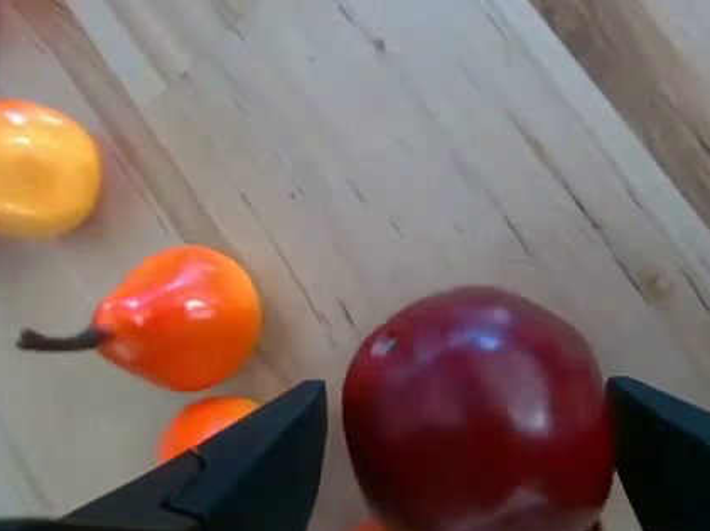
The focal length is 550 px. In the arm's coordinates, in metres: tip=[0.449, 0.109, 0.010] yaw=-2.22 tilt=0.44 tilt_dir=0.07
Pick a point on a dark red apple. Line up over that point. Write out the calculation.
Dark red apple: pixel (478, 423)
Where the gripper would land: (477, 396)
Error right in the picture ~ 0.006 m
Error up in the picture ~ 0.002 m
Picture right, in the arm's axes = (cos(yaw), sin(yaw)) = (cos(-2.22), sin(-2.22)) = (-0.605, -0.797)
Picture up, in the arm's axes = (-sin(yaw), cos(yaw)) = (0.797, -0.605)
Move = error right * picture right + error up * picture up = 0.006 * (-0.605, -0.797) + 0.002 * (0.797, -0.605) = (-0.002, -0.006) m
Target = tip + move = (0.449, 0.109) + (-0.002, -0.006) = (0.447, 0.103) m
Distance to move = sqrt((-0.002)**2 + (-0.006)**2) = 0.006 m
Lined up to begin with (within 0.02 m)? 0.006 < 0.02, so yes
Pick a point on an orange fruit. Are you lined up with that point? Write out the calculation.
Orange fruit: pixel (213, 413)
Where the gripper would land: (477, 396)
Error right in the picture ~ -0.058 m
Error up in the picture ~ -0.006 m
Picture right, in the arm's axes = (cos(yaw), sin(yaw)) = (cos(-2.22), sin(-2.22)) = (-0.605, -0.797)
Picture up, in the arm's axes = (-sin(yaw), cos(yaw)) = (0.797, -0.605)
Move = error right * picture right + error up * picture up = -0.058 * (-0.605, -0.797) + (-0.006) * (0.797, -0.605) = (0.030, 0.050) m
Target = tip + move = (0.449, 0.109) + (0.030, 0.050) = (0.479, 0.159) m
Distance to move = sqrt(0.030**2 + 0.050**2) = 0.058 m
Lined up (within 0.02 m)? 0.058 >= 0.02, so no
